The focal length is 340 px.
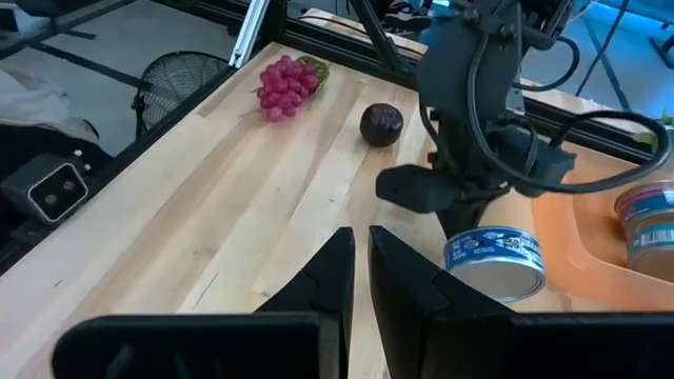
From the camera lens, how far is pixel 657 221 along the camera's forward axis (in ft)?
1.203

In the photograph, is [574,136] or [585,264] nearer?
[585,264]

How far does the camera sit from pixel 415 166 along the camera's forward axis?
0.296m

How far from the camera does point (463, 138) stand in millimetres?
272

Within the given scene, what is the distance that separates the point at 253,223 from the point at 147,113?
103.8 cm

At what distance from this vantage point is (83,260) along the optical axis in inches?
11.62

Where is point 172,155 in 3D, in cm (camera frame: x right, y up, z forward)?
(-18.7, 3.6, 39.1)

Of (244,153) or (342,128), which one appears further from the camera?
(342,128)

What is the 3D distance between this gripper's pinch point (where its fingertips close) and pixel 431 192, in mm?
169

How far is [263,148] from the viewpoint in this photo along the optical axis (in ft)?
1.391

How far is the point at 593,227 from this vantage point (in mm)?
435

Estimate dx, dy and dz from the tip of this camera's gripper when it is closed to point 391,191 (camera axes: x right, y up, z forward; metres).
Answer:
(0.036, 0.015, 0.178)

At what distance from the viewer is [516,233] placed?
276 mm

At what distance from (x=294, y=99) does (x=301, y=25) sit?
0.770 feet

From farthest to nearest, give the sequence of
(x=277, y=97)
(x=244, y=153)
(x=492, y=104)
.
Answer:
1. (x=277, y=97)
2. (x=244, y=153)
3. (x=492, y=104)

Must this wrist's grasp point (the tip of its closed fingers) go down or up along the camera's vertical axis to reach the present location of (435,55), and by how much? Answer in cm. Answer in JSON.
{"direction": "up", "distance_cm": 11.0}

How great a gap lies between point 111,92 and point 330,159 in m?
1.759

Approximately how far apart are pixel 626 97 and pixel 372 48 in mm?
3051

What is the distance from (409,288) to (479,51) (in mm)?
213

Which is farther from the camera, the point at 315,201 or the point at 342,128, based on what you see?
the point at 342,128

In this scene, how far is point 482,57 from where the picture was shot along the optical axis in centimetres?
23.4

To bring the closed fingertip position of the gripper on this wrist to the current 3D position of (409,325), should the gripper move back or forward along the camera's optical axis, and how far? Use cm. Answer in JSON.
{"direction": "back", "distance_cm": 4.1}

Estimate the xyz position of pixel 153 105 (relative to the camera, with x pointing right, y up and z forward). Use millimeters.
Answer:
(-615, 273, 1149)

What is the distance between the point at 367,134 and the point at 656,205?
34.1 cm

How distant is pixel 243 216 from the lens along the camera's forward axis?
354mm

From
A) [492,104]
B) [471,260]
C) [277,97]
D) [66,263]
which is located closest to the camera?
[492,104]

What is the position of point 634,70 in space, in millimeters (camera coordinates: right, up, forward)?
(2695, 1052, 3055)
